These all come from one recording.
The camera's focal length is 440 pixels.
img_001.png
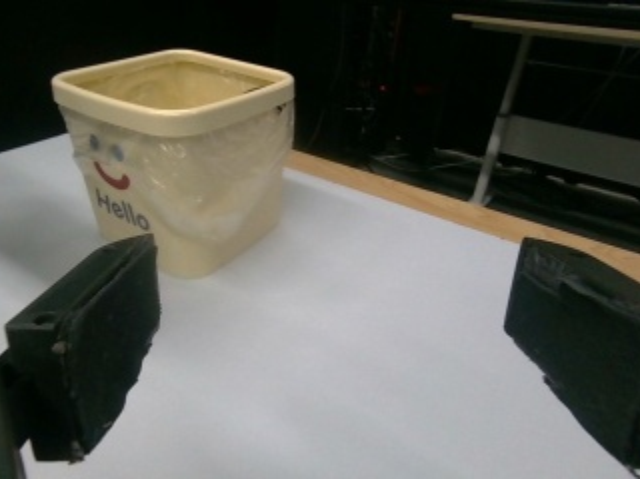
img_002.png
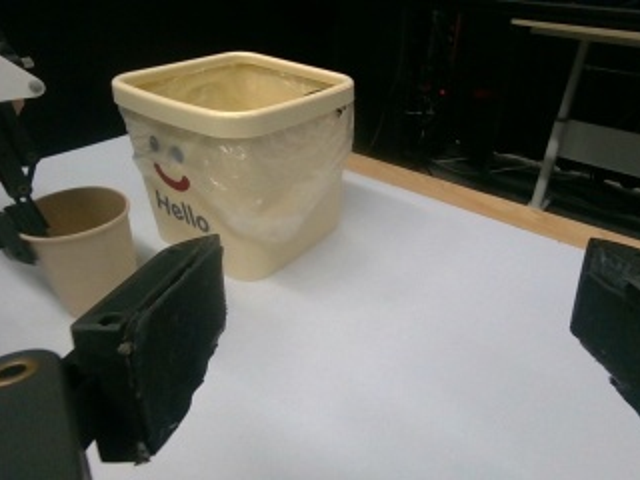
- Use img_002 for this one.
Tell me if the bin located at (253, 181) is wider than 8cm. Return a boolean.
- True
